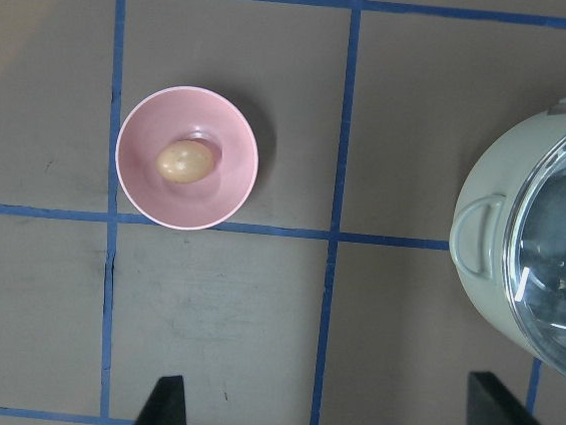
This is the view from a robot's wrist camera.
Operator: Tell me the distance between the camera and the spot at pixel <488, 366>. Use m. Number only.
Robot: 0.506
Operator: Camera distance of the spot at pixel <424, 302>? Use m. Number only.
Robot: 0.500
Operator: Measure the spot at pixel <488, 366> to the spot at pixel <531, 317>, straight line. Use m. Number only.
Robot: 0.167
